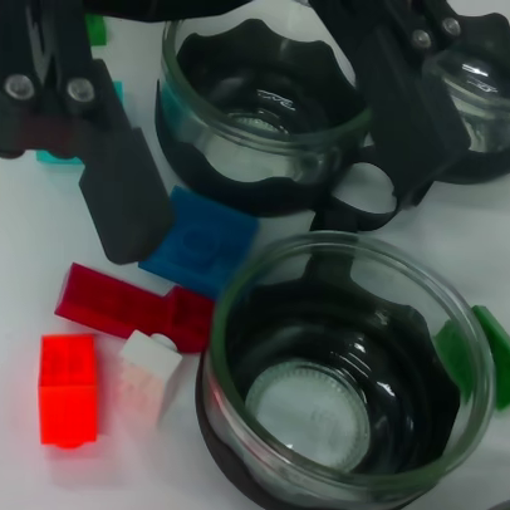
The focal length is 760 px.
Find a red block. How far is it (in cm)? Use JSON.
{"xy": [67, 388], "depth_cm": 21.7}
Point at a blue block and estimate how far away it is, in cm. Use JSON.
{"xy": [209, 241], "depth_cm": 25.9}
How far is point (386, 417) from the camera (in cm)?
23.5
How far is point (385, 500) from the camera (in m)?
0.191
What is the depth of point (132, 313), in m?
0.243
